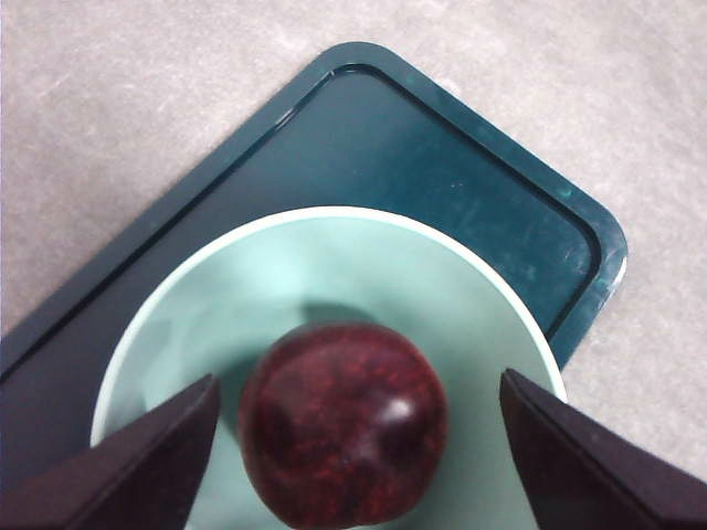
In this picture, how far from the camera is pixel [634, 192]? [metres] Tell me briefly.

Pixel [634, 192] appears at a camera distance of 0.232 m.

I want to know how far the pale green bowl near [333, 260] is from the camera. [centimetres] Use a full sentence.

The pale green bowl near [333, 260] appears at a camera distance of 17.1 cm.

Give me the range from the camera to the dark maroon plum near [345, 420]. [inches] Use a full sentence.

The dark maroon plum near [345, 420] sits 5.1 in from the camera.

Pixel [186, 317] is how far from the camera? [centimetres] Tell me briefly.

Pixel [186, 317] has a depth from the camera of 14.9 cm.

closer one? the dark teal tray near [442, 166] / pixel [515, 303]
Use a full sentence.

Weighing the dark teal tray near [442, 166] against pixel [515, 303] for camera distance, the nearer is pixel [515, 303].

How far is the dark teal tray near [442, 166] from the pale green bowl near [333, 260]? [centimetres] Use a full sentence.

The 3D distance between the dark teal tray near [442, 166] and the pale green bowl near [333, 260] comes to 8.2 cm.

